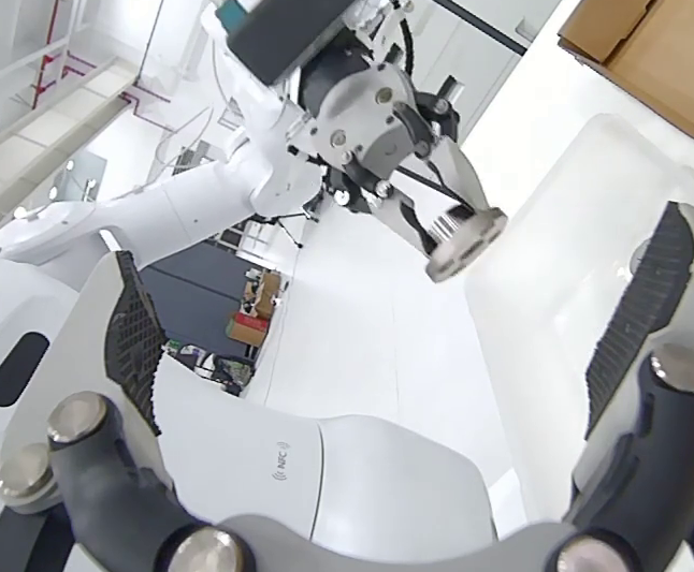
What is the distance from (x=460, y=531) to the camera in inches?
19.48

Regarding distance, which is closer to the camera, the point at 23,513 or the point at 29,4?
the point at 23,513

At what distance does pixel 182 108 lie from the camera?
6.273m

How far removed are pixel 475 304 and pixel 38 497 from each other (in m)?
0.387

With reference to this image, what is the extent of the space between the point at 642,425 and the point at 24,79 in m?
7.373

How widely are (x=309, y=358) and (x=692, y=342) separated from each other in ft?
13.381

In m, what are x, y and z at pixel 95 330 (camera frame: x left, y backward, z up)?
(0.047, -0.102, -0.008)

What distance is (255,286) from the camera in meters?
5.449

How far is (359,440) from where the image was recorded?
20.97 inches

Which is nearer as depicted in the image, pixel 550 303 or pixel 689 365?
pixel 689 365

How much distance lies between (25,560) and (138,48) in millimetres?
7135

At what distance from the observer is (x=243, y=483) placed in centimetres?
46.0

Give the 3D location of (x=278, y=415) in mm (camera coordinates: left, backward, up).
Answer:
(73, -544, -129)

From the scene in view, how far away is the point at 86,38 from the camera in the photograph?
6.095 m

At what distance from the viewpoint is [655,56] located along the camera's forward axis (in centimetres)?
46.7

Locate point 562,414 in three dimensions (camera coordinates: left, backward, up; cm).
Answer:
(-17.9, -43.8, -11.2)

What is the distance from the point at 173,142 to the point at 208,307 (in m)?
2.146

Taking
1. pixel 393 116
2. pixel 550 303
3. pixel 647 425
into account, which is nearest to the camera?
pixel 647 425

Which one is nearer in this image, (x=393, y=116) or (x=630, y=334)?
(x=630, y=334)

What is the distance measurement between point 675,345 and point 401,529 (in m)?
0.441

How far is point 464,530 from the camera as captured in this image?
498 millimetres

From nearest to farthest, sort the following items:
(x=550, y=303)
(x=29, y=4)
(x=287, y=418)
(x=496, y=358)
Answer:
(x=496, y=358), (x=550, y=303), (x=287, y=418), (x=29, y=4)

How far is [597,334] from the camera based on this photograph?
0.430 meters
